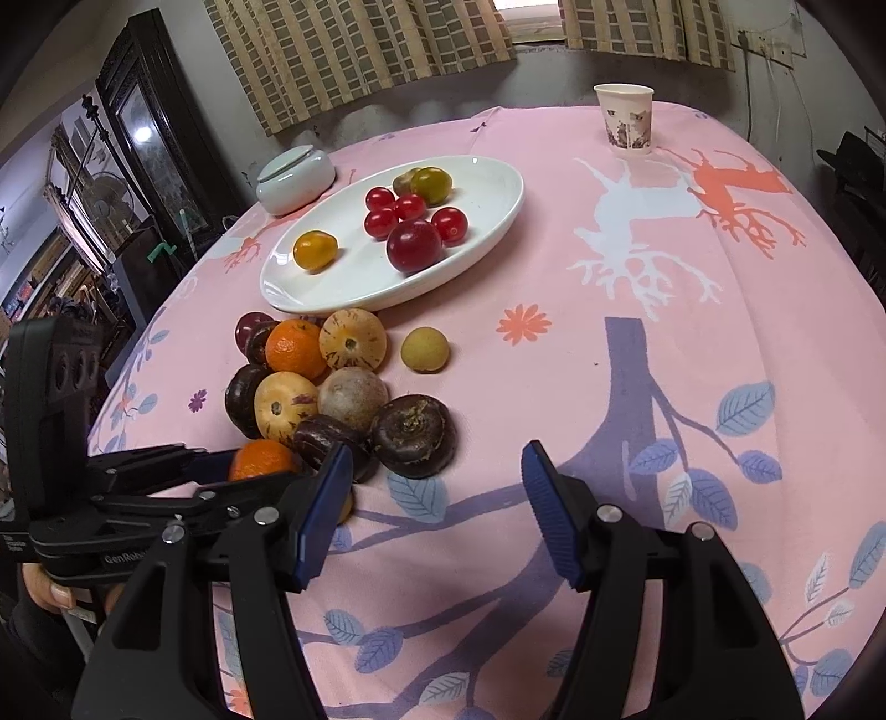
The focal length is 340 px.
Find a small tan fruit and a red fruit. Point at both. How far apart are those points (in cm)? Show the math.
Small tan fruit: at (422, 351), depth: about 19.1 cm
Red fruit: at (413, 243), depth: about 22.7 cm
Difference in the image plane: about 7.6 cm
Depth difference = 22.7 - 19.1 = 3.6 cm
Total distance = sqrt(difference in the image plane^2 + depth difference^2) = sqrt(7.6^2 + 3.6^2) = 8.4 cm
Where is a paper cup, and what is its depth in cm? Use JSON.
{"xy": [626, 106], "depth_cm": 24.7}
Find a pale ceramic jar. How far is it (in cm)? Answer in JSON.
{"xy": [297, 176], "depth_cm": 43.7}
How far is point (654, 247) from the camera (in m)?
0.202
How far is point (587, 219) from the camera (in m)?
0.245
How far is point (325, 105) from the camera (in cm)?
86.5
